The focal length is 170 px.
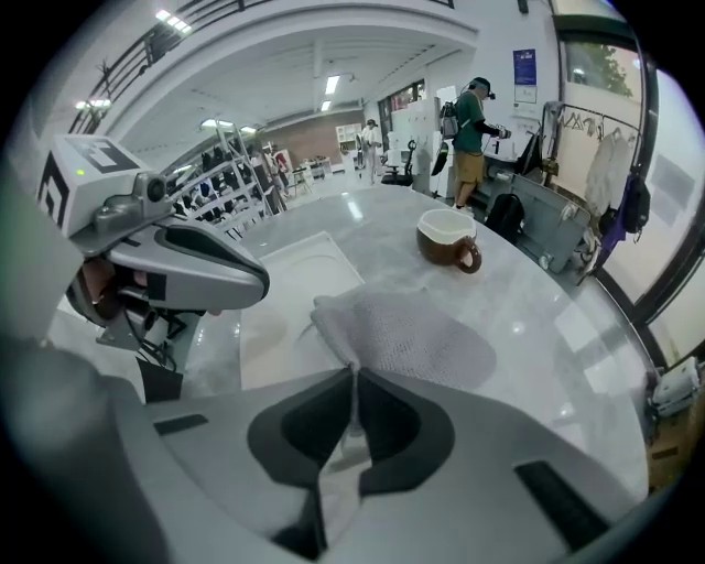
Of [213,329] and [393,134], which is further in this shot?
[393,134]

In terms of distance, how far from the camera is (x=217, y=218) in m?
2.285

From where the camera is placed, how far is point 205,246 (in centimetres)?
10.7

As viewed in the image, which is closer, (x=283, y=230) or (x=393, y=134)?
(x=283, y=230)

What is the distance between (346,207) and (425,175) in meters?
3.159

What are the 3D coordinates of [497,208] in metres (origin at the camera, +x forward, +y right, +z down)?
(1.270, 1.420, -0.780)

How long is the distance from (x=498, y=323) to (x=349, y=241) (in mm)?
313

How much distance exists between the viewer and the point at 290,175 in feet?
13.033

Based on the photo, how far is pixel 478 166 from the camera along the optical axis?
4.368 feet

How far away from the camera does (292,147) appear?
3.543 m

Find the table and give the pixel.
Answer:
[540, 342]

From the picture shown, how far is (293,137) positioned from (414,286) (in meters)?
5.337

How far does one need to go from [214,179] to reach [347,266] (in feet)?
10.753

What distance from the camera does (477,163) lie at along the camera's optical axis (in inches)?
51.47

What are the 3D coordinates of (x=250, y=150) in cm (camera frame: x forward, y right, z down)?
(197.3, -168.8, -220.6)

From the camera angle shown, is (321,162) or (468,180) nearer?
(468,180)

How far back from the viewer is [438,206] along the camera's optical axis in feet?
1.426

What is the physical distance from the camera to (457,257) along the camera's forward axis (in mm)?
241
